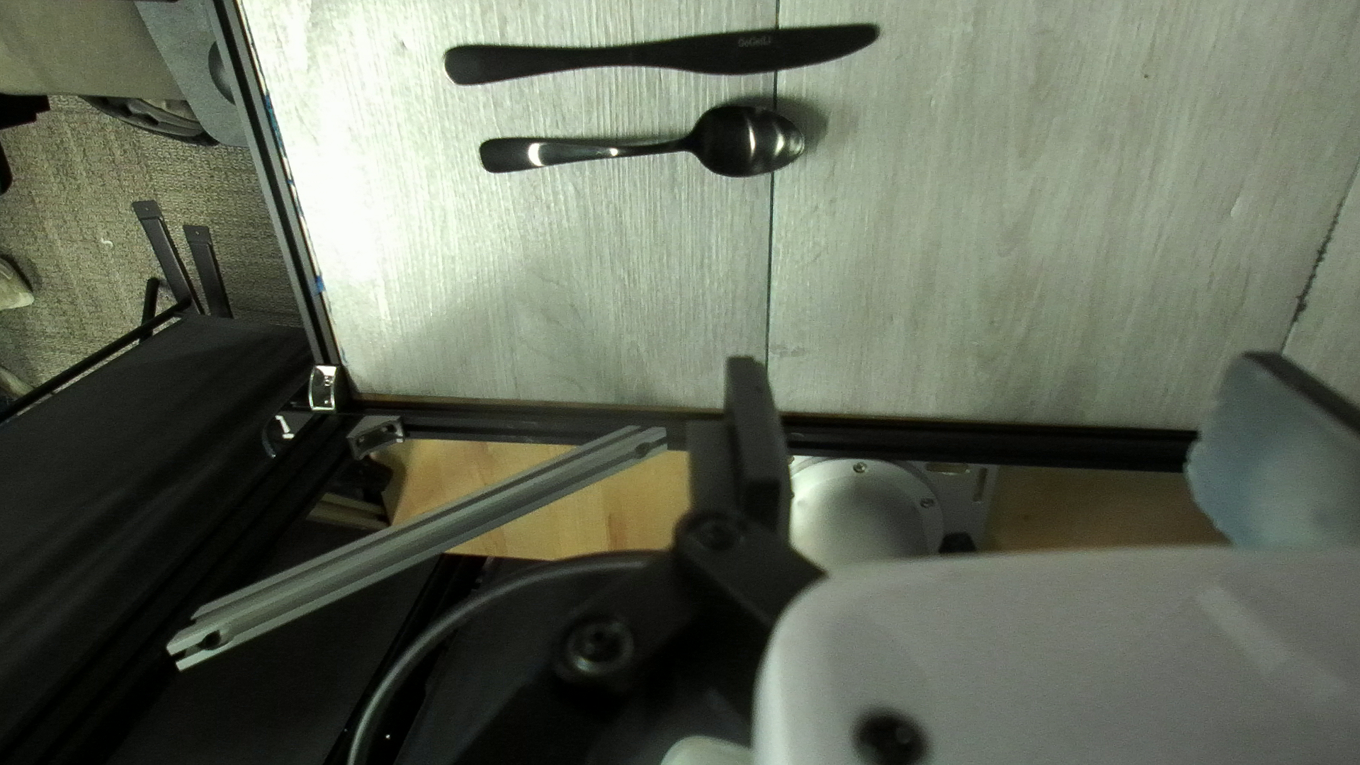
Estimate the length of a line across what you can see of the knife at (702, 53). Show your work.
Real size ≈ 23.7 cm
Edges: (445, 68), (866, 45)
Size in the image = √((866 - 445)² + (68 - 45)²) = 422 px
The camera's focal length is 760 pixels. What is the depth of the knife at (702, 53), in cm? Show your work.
Distance from the camera = focal length · real size / size in the image = 760 · 23.7 / 422 = 42.7 cm
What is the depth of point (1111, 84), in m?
0.400
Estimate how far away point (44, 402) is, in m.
1.322
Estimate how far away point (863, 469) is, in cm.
52.8
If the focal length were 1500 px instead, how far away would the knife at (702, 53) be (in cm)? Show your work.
Distance from the camera = focal length · real size / size in the image = 1500 · 23.7 / 422 = 84.2 cm
